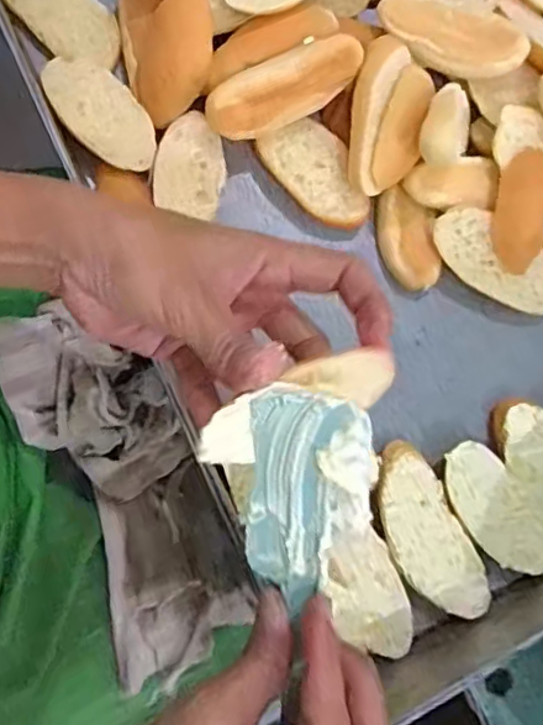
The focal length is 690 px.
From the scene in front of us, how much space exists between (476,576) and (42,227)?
0.303m

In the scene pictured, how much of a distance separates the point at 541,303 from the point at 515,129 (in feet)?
0.348

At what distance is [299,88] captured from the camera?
388mm

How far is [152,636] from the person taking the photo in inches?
15.90

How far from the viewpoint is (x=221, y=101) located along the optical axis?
1.257 feet

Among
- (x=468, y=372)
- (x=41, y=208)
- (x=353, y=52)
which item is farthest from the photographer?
(x=468, y=372)

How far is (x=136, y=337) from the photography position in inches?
11.14

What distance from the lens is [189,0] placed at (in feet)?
1.268

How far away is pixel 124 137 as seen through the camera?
39.7cm

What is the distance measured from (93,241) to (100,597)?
0.241m

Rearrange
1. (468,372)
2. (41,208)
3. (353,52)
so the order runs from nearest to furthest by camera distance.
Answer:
(41,208)
(353,52)
(468,372)

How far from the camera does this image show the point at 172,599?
41.1 cm

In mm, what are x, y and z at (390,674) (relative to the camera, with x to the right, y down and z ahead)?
(62, 165, 403)

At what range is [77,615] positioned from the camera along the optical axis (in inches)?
15.90

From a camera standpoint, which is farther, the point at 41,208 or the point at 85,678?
the point at 85,678

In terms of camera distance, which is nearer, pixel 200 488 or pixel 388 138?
pixel 388 138

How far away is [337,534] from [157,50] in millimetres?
298

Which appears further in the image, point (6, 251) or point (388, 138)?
point (388, 138)

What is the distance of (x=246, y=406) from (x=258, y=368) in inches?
0.71

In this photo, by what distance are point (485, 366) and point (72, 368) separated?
0.252 m

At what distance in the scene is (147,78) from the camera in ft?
1.311

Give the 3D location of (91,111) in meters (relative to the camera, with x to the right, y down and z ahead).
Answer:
(-0.109, -0.152, 0.393)

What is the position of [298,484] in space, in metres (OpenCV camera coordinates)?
(0.009, 0.043, 0.260)
